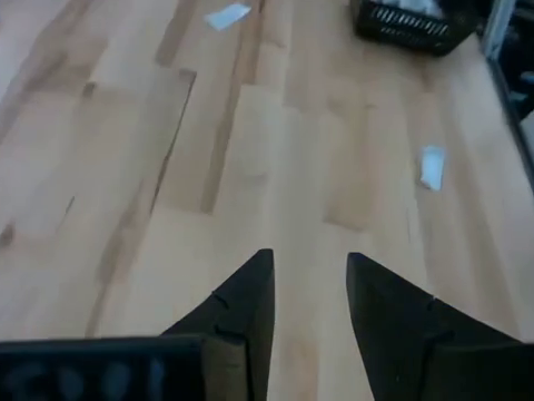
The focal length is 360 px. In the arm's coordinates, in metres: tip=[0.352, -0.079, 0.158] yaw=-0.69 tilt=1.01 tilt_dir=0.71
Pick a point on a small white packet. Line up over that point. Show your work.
Small white packet: pixel (433, 152)
Where the gripper would land: (239, 370)
Error right in the picture ~ 0.180 m
Error up in the picture ~ 0.212 m
Picture right, in the arm's axes = (cos(yaw), sin(yaw)) = (cos(-0.69), sin(-0.69)) = (0.771, -0.637)
Picture up, in the arm's axes = (-sin(yaw), cos(yaw)) = (0.637, 0.771)
Move = error right * picture right + error up * picture up = 0.180 * (0.771, -0.637) + 0.212 * (0.637, 0.771) = (0.274, 0.049) m
New position = tip + move = (0.352, -0.079) + (0.274, 0.049) = (0.626, -0.030) m
Distance to move = sqrt(0.274**2 + 0.049**2) = 0.278 m
Lined up already (within 0.02 m)? 0.278 >= 0.02, so no
